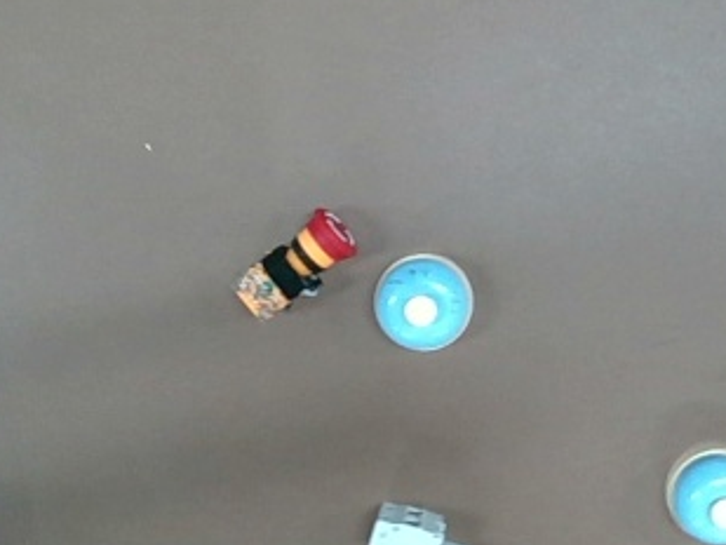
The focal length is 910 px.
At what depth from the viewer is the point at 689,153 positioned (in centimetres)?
57.1

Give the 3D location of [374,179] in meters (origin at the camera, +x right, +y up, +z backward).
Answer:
(0.009, 0.061, -0.601)

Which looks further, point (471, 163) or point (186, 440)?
point (186, 440)

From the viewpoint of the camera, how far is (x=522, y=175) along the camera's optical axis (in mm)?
588

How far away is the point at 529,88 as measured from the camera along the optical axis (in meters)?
0.581

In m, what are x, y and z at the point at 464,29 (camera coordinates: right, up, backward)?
(0.066, 0.158, -0.583)

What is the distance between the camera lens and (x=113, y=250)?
63.0 cm

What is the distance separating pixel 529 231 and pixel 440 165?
0.239 feet

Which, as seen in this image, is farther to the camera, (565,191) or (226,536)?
(226,536)

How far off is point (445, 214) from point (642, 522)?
0.248 meters

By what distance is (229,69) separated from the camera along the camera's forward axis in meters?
0.606

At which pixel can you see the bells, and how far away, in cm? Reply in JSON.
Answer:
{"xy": [424, 306], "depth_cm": 56.7}

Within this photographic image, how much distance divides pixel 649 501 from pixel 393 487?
174 mm

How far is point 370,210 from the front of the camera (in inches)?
23.78

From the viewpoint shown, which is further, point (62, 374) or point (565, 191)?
point (62, 374)

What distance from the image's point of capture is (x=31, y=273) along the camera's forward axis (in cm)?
63.9

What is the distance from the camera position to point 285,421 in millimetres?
627

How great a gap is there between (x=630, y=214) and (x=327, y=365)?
8.86 inches
